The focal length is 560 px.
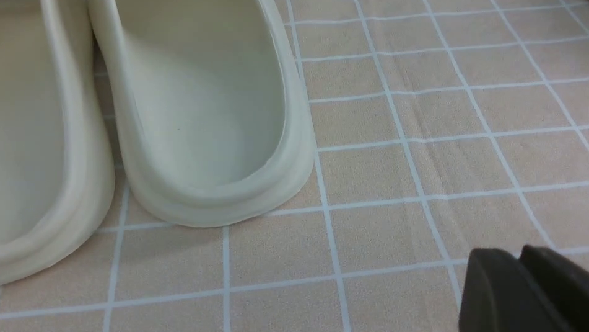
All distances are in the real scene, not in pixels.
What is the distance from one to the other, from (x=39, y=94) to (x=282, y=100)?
0.135m

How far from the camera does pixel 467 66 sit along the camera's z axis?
0.342 m

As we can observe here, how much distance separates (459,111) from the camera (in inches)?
12.39

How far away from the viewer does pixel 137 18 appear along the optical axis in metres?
0.344

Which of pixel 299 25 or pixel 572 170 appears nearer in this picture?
pixel 572 170

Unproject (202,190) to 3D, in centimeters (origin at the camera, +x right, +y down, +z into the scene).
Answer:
(-4.0, 1.1, 24.3)

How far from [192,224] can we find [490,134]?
0.541 ft

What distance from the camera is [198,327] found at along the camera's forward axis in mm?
227

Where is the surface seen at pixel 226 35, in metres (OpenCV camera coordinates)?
(-0.041, -0.079, 0.336)

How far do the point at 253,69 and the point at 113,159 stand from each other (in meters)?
0.090

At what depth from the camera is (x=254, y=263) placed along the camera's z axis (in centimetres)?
24.7

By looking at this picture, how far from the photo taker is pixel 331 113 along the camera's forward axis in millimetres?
314

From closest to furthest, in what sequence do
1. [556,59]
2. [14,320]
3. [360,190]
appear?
1. [14,320]
2. [360,190]
3. [556,59]

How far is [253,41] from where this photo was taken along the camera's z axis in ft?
1.042

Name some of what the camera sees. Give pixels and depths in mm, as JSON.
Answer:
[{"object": "cream slippers", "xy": [193, 77], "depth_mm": 311}]

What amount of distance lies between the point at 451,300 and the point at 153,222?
0.137 metres

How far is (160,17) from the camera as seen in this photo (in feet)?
1.138

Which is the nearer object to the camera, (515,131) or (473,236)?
(473,236)
